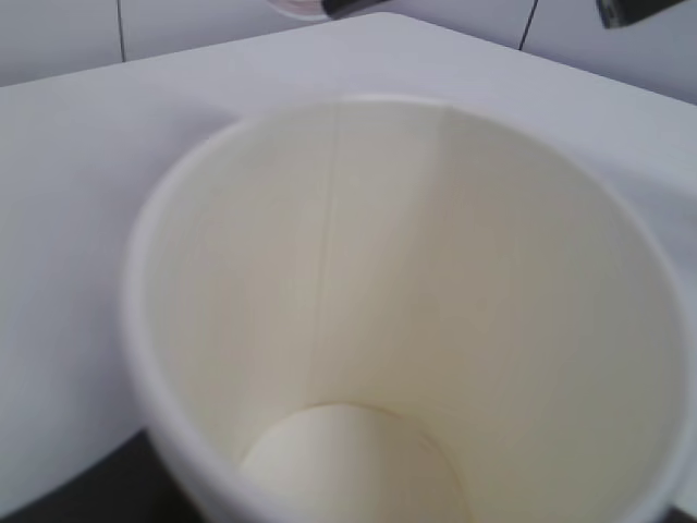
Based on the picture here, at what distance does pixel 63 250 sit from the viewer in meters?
0.21

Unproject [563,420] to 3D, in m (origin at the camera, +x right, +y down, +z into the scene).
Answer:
(0.035, 0.028, 0.087)

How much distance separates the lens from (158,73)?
37.7 centimetres

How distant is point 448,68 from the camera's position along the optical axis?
1.604ft

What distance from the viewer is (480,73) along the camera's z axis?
19.22 inches

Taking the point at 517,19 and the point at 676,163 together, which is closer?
the point at 676,163

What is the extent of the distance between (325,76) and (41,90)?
7.70 inches

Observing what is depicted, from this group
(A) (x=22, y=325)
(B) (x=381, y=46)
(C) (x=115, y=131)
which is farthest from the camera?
(B) (x=381, y=46)

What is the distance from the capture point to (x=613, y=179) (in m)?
0.35

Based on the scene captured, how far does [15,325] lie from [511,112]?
1.178 feet

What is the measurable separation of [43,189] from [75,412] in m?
0.13

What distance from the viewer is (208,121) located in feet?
1.08

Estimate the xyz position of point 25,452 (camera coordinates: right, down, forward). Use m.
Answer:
(-0.087, 0.056, 0.145)

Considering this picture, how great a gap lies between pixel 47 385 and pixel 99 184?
12.1 cm

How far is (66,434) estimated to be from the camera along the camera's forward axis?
15.1 cm

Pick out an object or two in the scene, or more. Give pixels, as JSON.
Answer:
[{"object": "cup", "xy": [359, 326]}]

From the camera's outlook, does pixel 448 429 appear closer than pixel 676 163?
Yes

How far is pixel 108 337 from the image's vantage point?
7.16 inches
